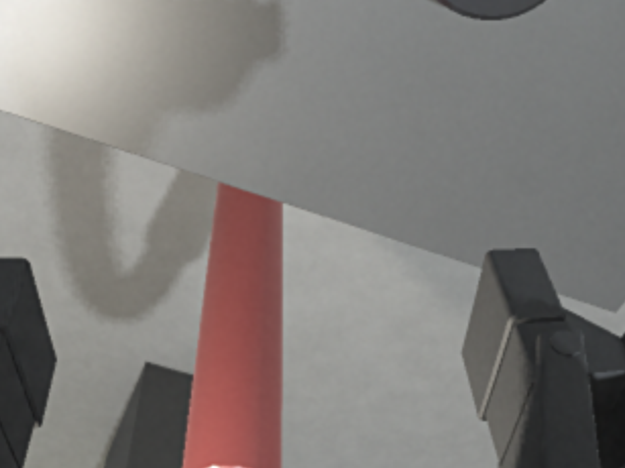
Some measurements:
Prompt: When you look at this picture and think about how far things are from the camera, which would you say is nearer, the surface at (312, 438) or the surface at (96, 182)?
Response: the surface at (96, 182)

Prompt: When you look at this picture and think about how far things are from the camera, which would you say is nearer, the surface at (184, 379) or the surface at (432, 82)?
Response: the surface at (432, 82)

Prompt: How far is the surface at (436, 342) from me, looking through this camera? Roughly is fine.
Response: 6ft

